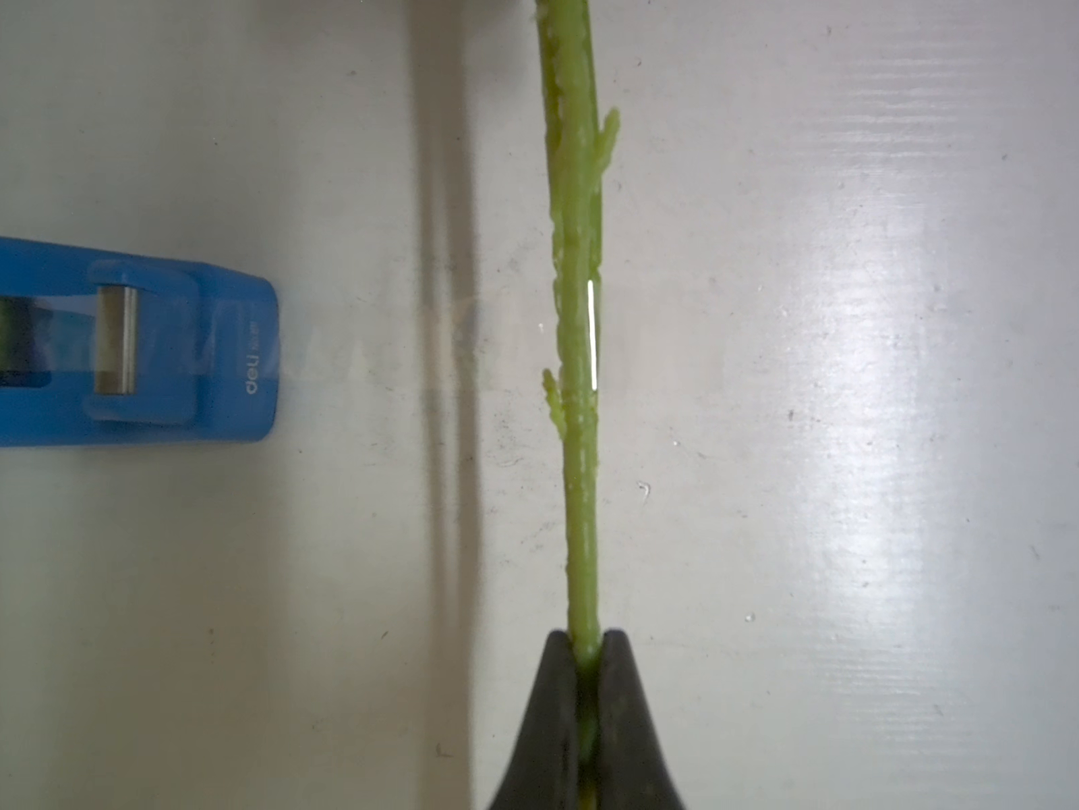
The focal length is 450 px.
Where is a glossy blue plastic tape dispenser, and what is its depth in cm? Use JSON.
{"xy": [99, 347], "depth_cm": 11.2}
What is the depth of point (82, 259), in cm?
12.1
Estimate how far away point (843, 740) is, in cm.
15.0
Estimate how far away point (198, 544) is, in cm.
15.5
